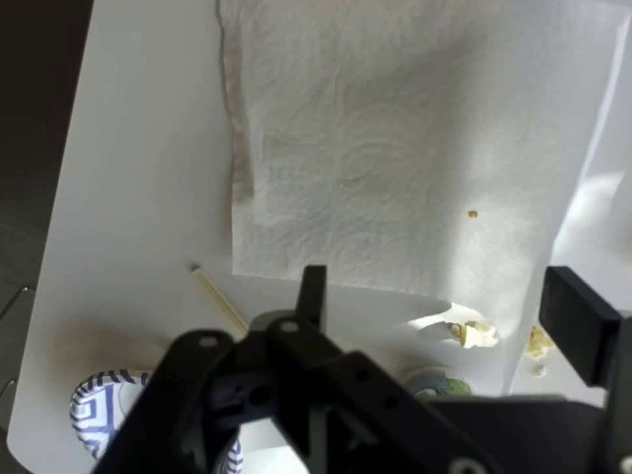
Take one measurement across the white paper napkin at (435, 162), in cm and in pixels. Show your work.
Real size ~ 19.9 cm
Opposite edges: (234, 162), (584, 162)
Apparent size = 584 - 234 = 350 px
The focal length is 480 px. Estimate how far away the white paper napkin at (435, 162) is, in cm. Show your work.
Distance from the camera = focal length * real size / apparent size = 480 * 19.9 / 350 = 27.3 cm
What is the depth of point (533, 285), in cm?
29.8
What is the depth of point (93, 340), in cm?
41.0
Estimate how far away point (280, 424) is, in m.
0.117
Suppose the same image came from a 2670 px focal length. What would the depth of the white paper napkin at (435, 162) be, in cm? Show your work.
Distance from the camera = focal length * real size / apparent size = 2670 * 19.9 / 350 = 151.8 cm
